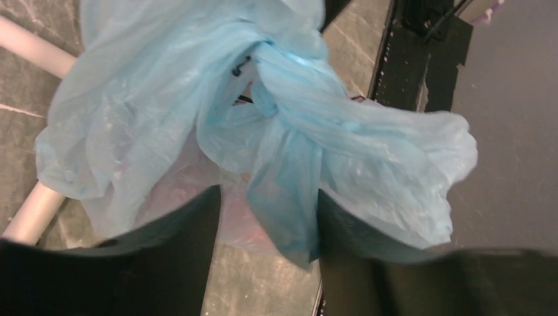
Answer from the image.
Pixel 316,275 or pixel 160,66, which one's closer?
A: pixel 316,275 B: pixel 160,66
B

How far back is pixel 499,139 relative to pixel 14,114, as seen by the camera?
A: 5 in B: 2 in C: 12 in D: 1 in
A

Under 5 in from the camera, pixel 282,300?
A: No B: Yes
A

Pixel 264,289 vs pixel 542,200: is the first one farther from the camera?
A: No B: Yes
A

